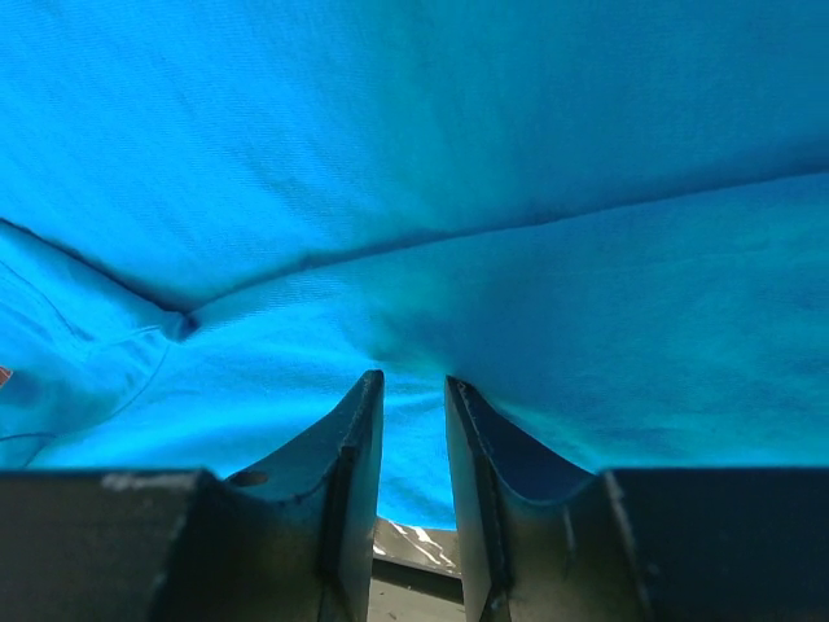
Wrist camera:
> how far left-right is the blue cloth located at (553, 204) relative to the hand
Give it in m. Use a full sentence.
For the fingers to line up with the blue cloth located at (553, 204), the hand should shift 0.031 metres right.
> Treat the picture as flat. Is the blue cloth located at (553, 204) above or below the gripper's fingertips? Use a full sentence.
In the picture, the blue cloth located at (553, 204) is above the gripper's fingertips.
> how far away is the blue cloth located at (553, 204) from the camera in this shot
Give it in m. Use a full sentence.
From the viewpoint of this photo, the blue cloth located at (553, 204) is 0.109 metres away.
